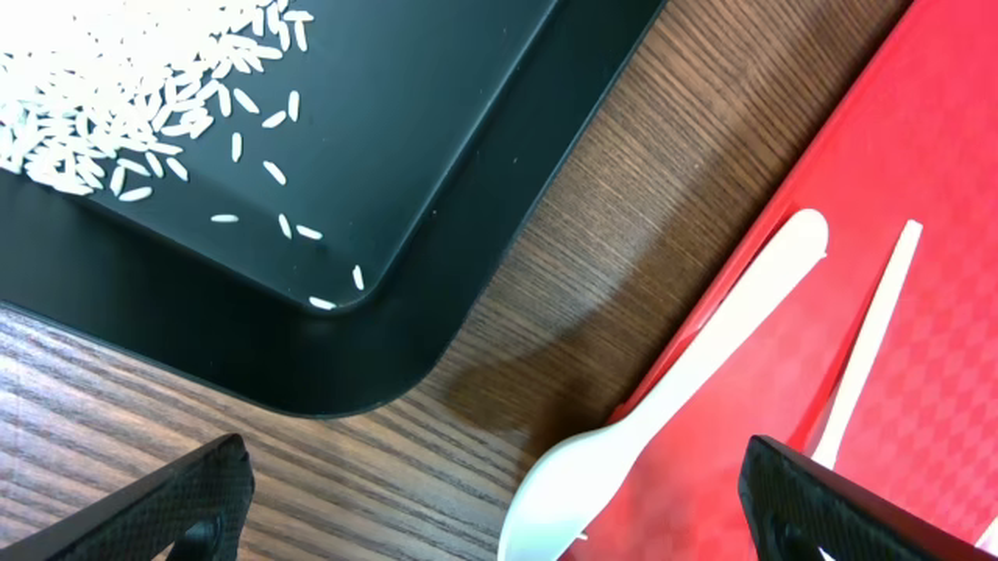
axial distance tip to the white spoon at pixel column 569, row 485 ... 3.6 cm
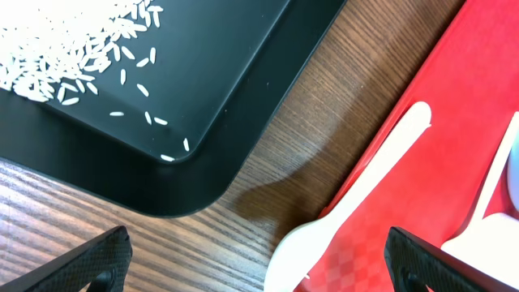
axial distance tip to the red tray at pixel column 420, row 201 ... 9.7 cm
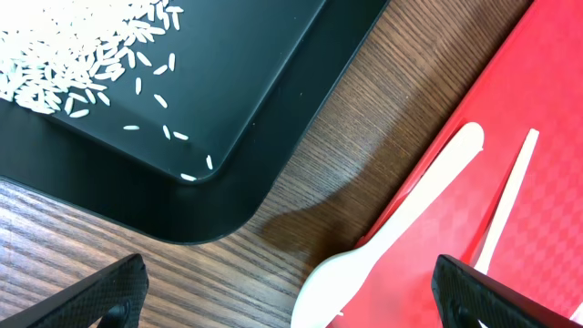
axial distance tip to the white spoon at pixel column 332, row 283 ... 3.6 cm
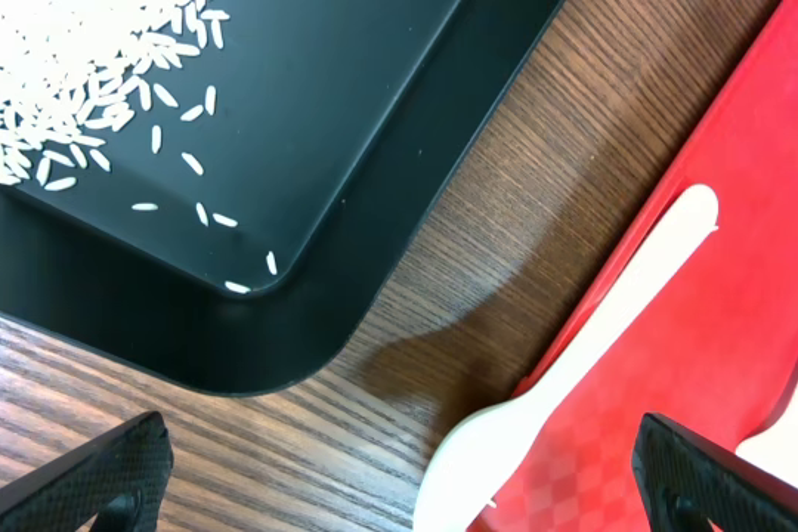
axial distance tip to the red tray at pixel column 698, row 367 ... 9.7 cm
